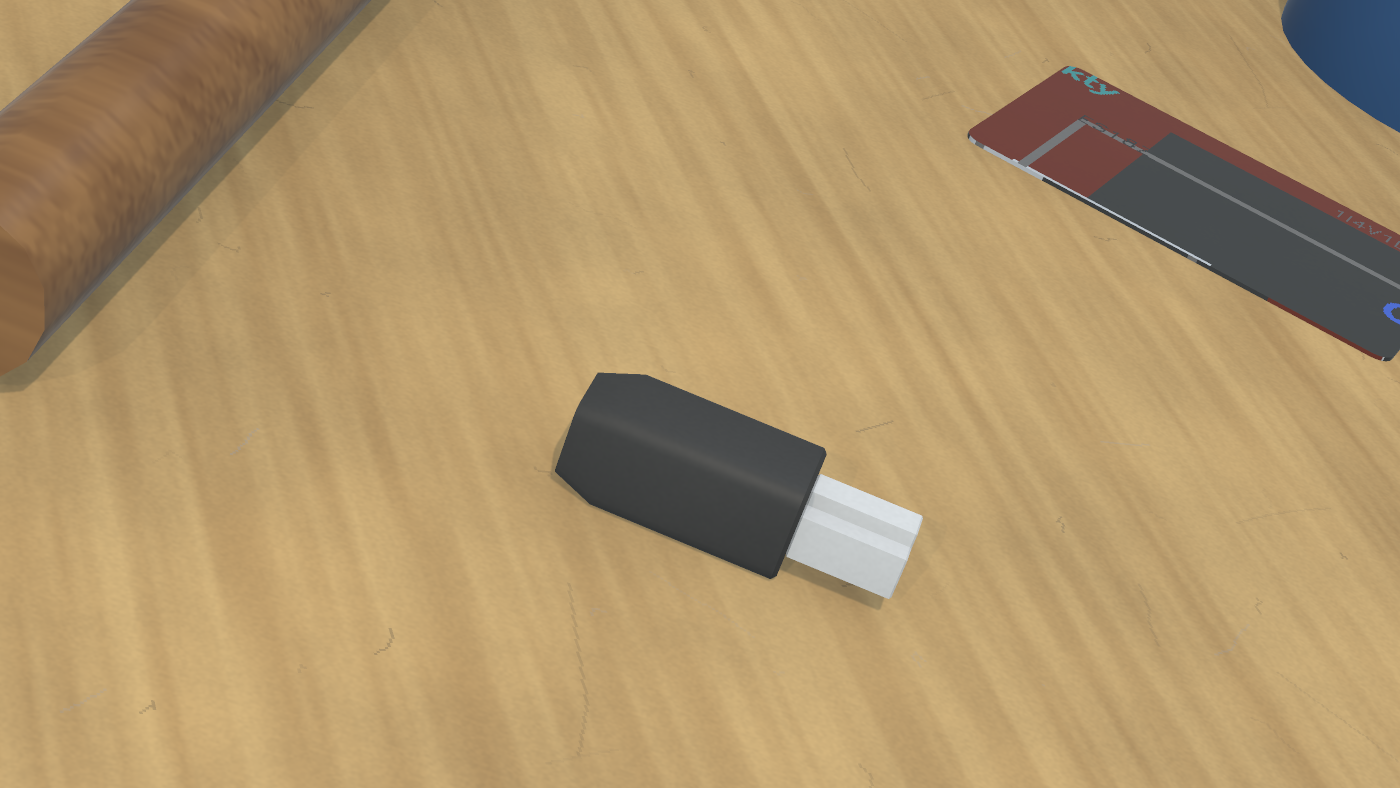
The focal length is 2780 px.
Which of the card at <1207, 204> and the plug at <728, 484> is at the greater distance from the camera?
the card
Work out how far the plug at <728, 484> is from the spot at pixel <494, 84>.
12.7 centimeters
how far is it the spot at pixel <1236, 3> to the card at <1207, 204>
11.3 centimeters
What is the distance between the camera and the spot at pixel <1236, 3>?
61.0 centimeters
